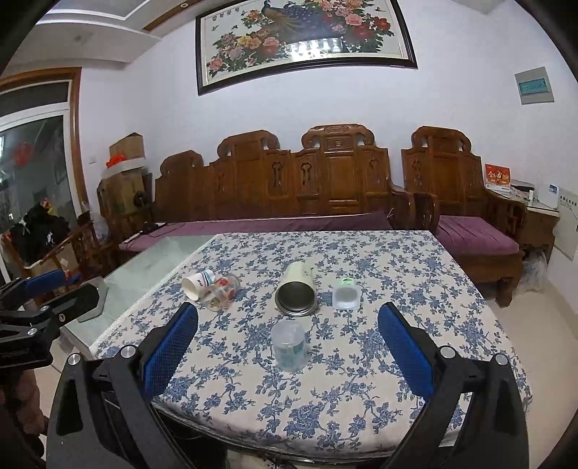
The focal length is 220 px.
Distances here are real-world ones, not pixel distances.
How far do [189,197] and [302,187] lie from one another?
1022mm

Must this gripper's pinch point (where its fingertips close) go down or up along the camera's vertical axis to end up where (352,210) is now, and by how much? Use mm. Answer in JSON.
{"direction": "up", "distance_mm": 263}

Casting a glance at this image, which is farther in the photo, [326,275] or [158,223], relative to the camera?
[158,223]

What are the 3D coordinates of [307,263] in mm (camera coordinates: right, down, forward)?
(63, 66, 698)

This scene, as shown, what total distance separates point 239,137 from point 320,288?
1.48 meters

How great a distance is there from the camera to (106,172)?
158.8cm

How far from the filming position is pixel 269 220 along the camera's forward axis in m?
1.56

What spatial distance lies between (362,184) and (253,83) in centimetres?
116.5

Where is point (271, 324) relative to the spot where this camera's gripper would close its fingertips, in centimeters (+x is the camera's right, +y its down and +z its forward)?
(-3.8, 14.1, 33.6)

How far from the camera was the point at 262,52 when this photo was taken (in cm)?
127.7

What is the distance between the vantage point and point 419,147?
128.1 cm

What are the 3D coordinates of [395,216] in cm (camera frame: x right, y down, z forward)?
(62.8, -15.4, 119.1)

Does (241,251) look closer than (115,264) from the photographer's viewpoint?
Yes

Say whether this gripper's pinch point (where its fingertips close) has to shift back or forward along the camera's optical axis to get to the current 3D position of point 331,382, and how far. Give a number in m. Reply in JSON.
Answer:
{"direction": "forward", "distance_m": 0.182}

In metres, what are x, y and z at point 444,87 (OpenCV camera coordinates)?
(1.182, -1.178, 1.044)

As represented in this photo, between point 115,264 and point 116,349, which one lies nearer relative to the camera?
point 116,349

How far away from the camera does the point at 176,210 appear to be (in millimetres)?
1898

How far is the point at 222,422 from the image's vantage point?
0.25 metres

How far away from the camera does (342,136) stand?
4.630 feet

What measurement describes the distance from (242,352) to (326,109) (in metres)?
1.58

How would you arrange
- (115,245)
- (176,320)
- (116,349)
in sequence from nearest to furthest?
(176,320) < (116,349) < (115,245)

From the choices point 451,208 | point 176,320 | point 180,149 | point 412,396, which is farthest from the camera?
point 180,149

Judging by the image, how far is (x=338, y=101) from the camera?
1.34m

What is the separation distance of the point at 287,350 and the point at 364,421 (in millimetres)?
168

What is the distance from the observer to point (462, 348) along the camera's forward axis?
295mm

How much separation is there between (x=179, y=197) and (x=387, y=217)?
5.729ft

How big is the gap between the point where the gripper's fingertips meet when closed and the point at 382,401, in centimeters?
28.3
